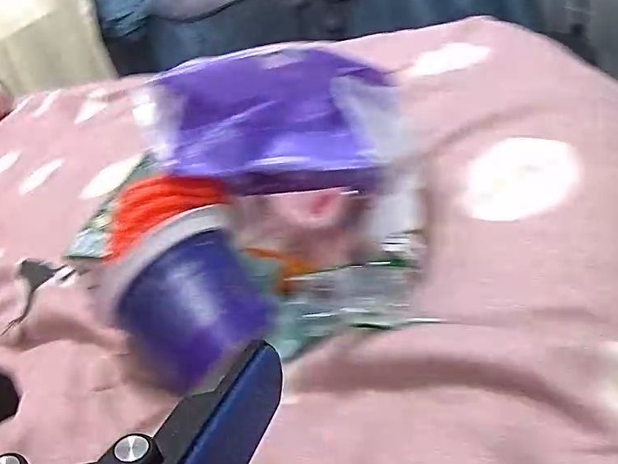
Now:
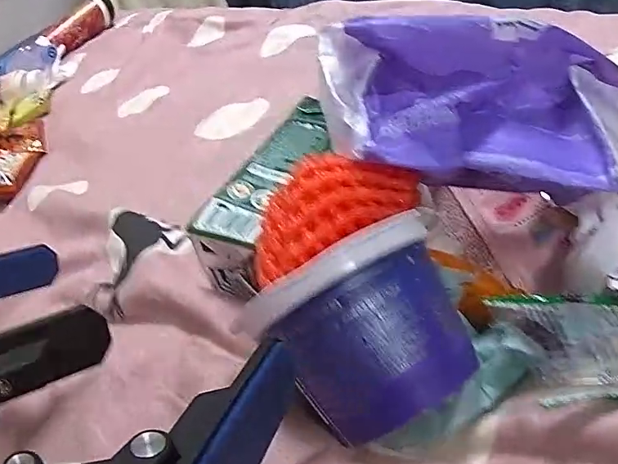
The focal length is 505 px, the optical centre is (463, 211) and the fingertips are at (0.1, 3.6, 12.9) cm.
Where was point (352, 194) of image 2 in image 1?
[162, 202]
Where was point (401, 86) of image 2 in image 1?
[208, 118]
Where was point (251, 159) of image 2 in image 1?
[108, 198]
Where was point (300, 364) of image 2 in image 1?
[138, 335]
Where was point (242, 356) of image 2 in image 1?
[114, 349]
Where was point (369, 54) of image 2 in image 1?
[180, 97]
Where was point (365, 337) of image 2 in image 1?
[172, 303]
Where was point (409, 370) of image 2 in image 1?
[209, 324]
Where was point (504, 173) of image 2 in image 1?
[283, 172]
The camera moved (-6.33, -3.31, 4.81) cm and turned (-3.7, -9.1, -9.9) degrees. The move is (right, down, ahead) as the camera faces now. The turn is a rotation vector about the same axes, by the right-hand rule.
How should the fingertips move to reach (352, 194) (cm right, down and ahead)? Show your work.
Same point in image 1: (162, 202)
Lens distortion: too large to triangulate
Depth ≈ 17.3 cm
Right of the camera = (x - centre x) * depth / focal length = (352 - 463) * 17.3 / 505 = -3.8 cm
Down from the camera = (y - centre y) * depth / focal length = (194 - 211) * 17.3 / 505 = -0.6 cm
Offset = (right, down, depth) - fingertips = (-3.8, -0.6, 17.3) - (0.1, 3.6, 12.9) = (-3.9, -4.2, 4.4) cm
Between the fingers? no
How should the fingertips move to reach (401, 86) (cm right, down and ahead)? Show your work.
Same point in image 1: (208, 118)
Lens distortion: too large to triangulate
Depth ≈ 20.4 cm
Right of the camera ≈ -2.5 cm
Down from the camera ≈ -5.2 cm
Offset = (right, down, depth) - fingertips = (-2.5, -5.2, 20.4) - (0.1, 3.6, 12.9) = (-2.6, -8.8, 7.5) cm
Between the fingers? no
